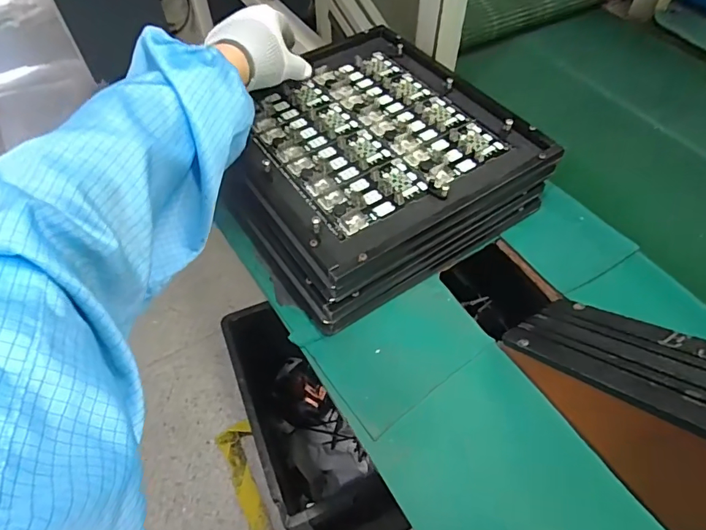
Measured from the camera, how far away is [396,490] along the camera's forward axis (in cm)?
35.0

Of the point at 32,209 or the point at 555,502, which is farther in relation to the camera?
the point at 555,502

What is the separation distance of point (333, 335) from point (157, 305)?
97.3 cm

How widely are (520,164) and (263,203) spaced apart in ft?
0.809

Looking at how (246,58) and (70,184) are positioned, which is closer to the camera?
(70,184)

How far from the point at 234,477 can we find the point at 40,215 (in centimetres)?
94.0

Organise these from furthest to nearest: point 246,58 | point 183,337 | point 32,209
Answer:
point 183,337 → point 246,58 → point 32,209

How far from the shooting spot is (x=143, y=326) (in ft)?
3.936

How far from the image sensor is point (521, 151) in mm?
462

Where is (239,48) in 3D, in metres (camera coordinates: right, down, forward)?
(-0.098, -0.186, 0.398)

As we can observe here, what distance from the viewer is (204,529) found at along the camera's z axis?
37.38 inches

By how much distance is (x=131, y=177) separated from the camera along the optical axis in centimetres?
27.5

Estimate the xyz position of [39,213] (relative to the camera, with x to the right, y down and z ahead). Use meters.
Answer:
(-0.146, -0.024, 0.216)

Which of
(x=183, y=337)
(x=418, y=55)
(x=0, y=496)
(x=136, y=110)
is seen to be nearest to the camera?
(x=0, y=496)

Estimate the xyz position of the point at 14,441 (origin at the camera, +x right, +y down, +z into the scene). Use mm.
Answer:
(-111, 58, 151)

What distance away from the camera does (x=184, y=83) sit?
12.93 inches

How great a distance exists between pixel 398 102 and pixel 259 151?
16.5 centimetres

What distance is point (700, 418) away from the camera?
26.4 cm

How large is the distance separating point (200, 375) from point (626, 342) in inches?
39.10

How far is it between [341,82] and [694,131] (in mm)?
483

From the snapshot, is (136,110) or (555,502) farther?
(555,502)

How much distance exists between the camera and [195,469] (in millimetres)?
1019

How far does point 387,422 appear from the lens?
37.4cm
